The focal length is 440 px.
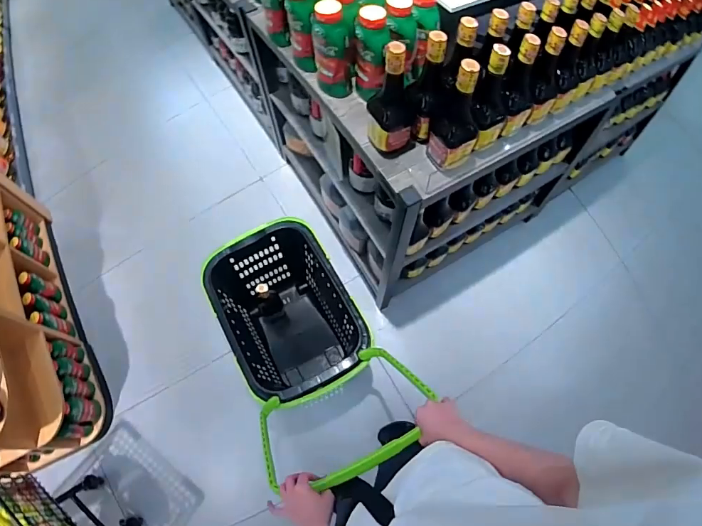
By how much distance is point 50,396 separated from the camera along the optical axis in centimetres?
118.7

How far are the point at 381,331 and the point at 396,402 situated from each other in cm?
28.9

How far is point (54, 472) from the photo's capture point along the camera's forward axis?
1365mm

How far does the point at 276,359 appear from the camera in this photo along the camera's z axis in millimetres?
1559

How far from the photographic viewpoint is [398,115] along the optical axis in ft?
2.713

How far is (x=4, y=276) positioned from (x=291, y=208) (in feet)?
3.999

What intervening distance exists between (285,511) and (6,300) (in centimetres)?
130.1

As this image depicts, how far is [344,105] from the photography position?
3.203 ft

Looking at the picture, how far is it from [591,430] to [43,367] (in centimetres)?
157.1

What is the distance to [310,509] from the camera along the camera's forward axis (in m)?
0.621

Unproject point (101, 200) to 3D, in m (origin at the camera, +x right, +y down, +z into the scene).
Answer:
(-1.316, -0.355, 2.035)

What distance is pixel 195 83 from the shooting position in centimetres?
219.5

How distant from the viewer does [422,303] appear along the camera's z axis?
1.652 m

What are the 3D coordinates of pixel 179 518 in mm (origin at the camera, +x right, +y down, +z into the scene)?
(-627, 999, 1383)

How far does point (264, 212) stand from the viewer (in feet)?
6.125

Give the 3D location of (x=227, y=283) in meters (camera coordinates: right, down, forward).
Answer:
(-0.406, 0.066, 1.399)

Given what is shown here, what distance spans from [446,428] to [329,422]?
95.8cm

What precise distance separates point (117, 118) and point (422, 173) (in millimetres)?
2120
